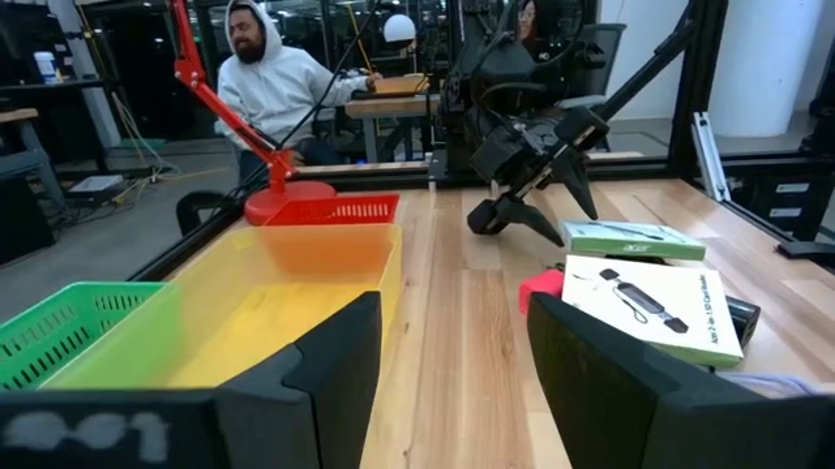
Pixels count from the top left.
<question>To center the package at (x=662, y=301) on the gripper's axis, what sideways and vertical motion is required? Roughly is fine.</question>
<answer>right by 18 centimetres / down by 10 centimetres</answer>
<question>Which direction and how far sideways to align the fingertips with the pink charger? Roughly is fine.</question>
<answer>right by 11 centimetres</answer>
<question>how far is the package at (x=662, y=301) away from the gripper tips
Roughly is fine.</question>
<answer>28 centimetres</answer>
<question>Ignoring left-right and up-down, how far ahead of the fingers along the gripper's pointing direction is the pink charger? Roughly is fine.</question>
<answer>25 centimetres</answer>
